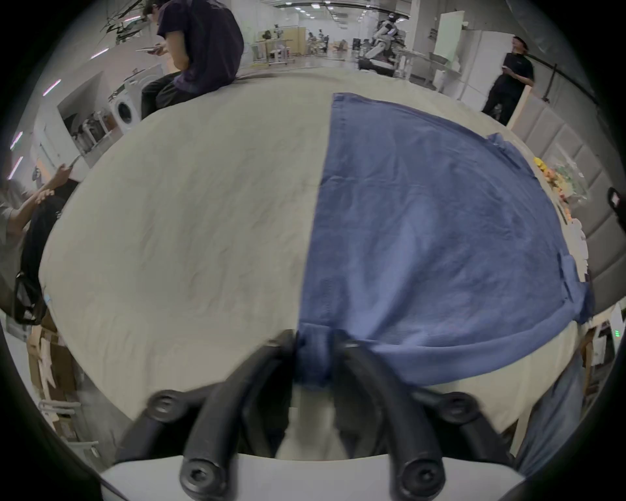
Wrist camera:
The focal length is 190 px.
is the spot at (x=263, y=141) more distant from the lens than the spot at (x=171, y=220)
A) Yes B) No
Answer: A
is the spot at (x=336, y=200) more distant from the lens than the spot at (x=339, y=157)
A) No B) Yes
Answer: A
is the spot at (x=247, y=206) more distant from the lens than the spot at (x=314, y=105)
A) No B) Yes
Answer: A
